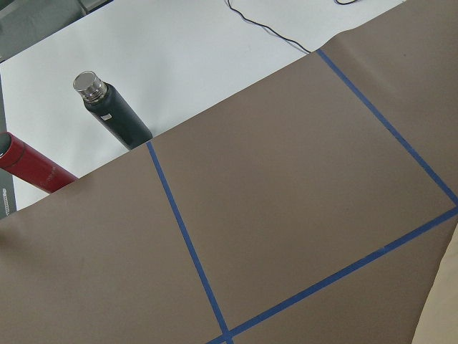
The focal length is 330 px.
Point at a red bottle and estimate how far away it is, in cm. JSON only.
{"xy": [19, 159], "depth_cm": 61.1}
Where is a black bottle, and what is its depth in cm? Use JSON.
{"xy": [104, 102], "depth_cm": 65.2}
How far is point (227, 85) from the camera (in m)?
0.83
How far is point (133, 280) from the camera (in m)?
0.57
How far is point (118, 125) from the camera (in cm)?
70.1
